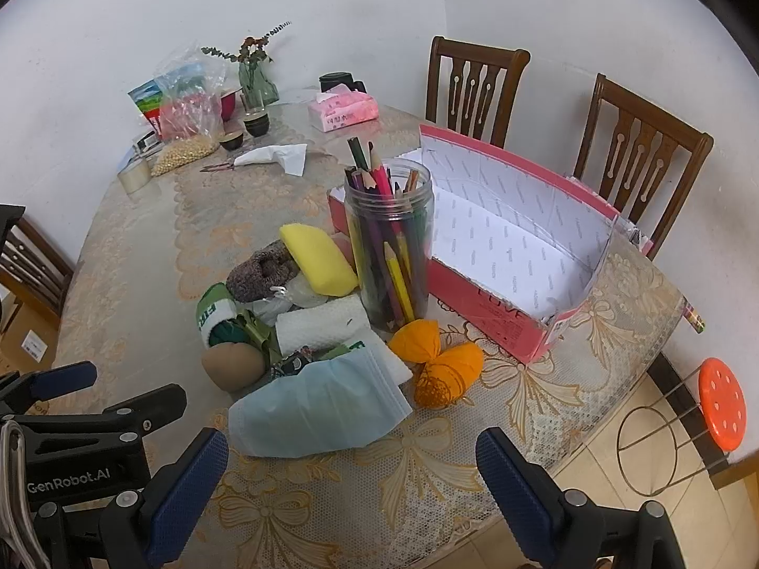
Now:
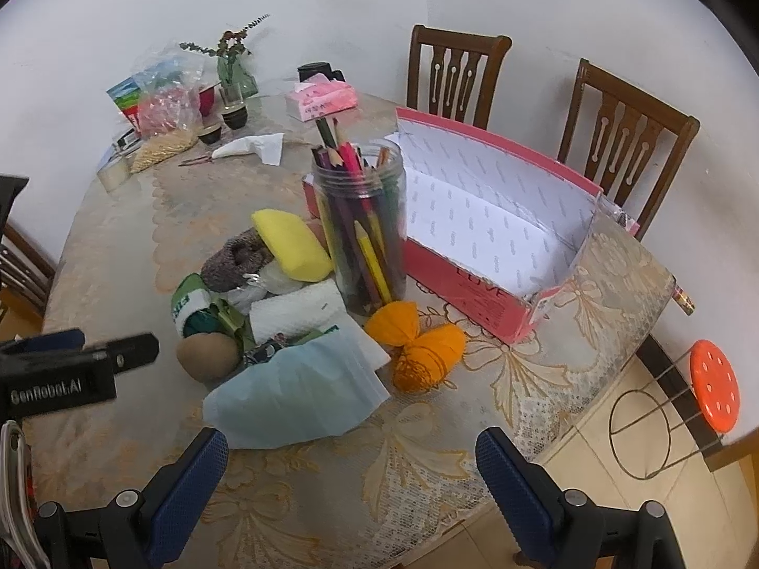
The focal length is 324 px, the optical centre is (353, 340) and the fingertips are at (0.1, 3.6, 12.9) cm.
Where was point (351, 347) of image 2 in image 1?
[377, 363]
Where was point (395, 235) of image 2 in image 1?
[421, 256]
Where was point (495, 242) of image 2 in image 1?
[514, 262]
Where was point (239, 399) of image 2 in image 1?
[266, 410]
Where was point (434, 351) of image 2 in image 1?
[454, 368]
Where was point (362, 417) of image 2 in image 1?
[384, 431]
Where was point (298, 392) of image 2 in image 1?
[325, 406]
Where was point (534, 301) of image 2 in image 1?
[551, 323]
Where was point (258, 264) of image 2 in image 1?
[284, 277]
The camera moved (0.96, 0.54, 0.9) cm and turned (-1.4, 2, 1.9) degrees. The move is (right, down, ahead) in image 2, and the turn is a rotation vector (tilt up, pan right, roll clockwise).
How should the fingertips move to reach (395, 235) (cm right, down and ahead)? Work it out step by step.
Match in image 1: (421, 256)
Lens distortion: small
With the camera's turn undone = (421, 256) rotated by (1.4, -2, -1.9) degrees = (407, 246)
Parallax in x = 407 − 395 = 12 px
Pixels from centre = 407 − 353 = 54 px
Depth = (focal length × move right − pixels from centre × move ahead) ÷ parallax = (324 × 0.96 − 54 × 0.9) ÷ 12 = (311.04 − 48.6) ÷ 12 = 262.44 ÷ 12 = 21.9 cm
Right of the camera ≈ 3.0 cm
Down from the camera ≈ -7.3 cm
Offset = (right, down, depth) − fingertips = (3.0, -7.3, 21.9) − (0.1, 3.6, 12.9) = (2.9, -10.9, 9.0) cm
Between the fingers? no
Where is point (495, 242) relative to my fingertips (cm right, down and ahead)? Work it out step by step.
Match in image 1: (514, 262)
Lens distortion: too large to triangulate
Depth by eye ≈ 30.0 cm
Right of the camera ≈ 14.7 cm
Down from the camera ≈ -10.0 cm
Offset = (right, down, depth) − fingertips = (14.7, -10.0, 30.0) − (0.1, 3.6, 12.9) = (14.6, -13.6, 17.1) cm
Between the fingers? no
